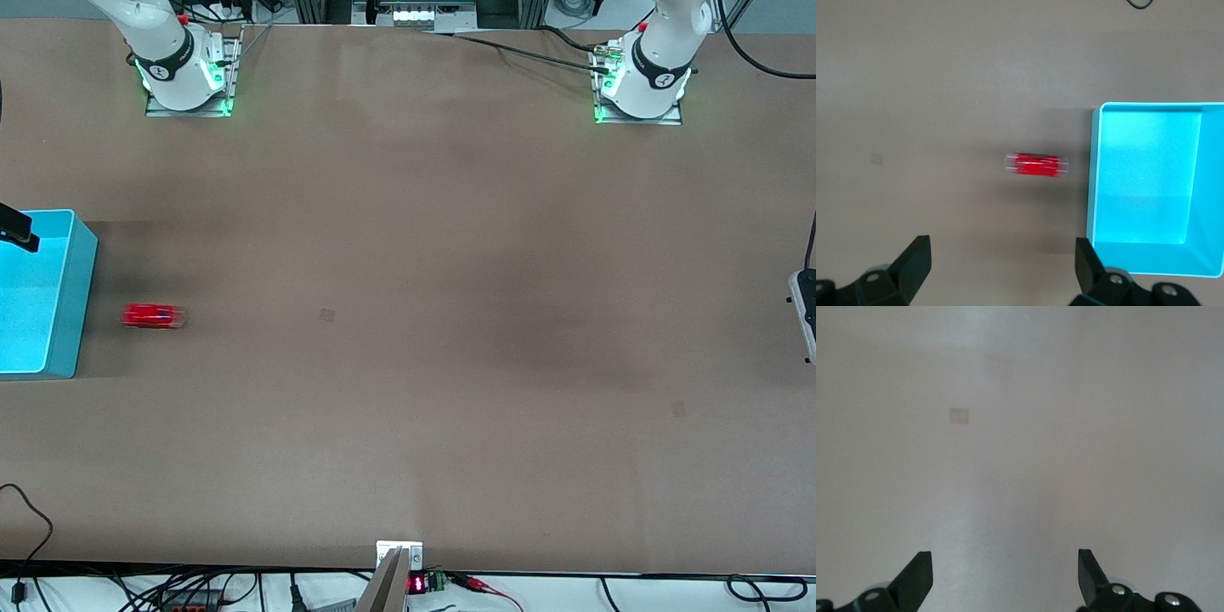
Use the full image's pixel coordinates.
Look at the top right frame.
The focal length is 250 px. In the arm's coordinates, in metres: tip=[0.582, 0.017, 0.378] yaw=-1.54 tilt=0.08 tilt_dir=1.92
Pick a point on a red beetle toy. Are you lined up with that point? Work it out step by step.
Red beetle toy: pixel (1037, 165)
Going straight down, the gripper lands at: (1027, 159)
Offset right in the picture: about 0.020 m
Offset up in the picture: about -0.010 m
Picture right, in the arm's axes = (cos(yaw), sin(yaw)) = (cos(-1.54), sin(-1.54)) = (0.031, -1.000)
Picture up, in the arm's axes = (-sin(yaw), cos(yaw)) = (1.000, 0.031)
Move = offset right * picture right + offset up * picture up = 0.020 * (0.031, -1.000) + (-0.010) * (1.000, 0.031) = (-0.009, -0.020) m
Target = tip + move = (0.582, 0.017) + (-0.009, -0.020) = (0.573, -0.003) m
Length of the move = sqrt((-0.009)^2 + (-0.020)^2) = 0.022 m
Lined up (within 0.02 m)? 0.022 >= 0.02, so no
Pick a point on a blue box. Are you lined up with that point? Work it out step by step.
Blue box: pixel (1094, 179)
Going straight down, the gripper lands at: (1027, 159)
Offset right in the picture: about 0.129 m
Offset up in the picture: about -0.035 m
Picture right, in the arm's axes = (cos(yaw), sin(yaw)) = (cos(-1.54), sin(-1.54)) = (0.031, -1.000)
Picture up, in the arm's axes = (-sin(yaw), cos(yaw)) = (1.000, 0.031)
Move = offset right * picture right + offset up * picture up = 0.129 * (0.031, -1.000) + (-0.035) * (1.000, 0.031) = (-0.031, -0.130) m
Target = tip + move = (0.582, 0.017) + (-0.031, -0.130) = (0.551, -0.113) m
Length of the move = sqrt((-0.031)^2 + (-0.130)^2) = 0.134 m
Lined up (within 0.02 m)? 0.134 >= 0.02, so no
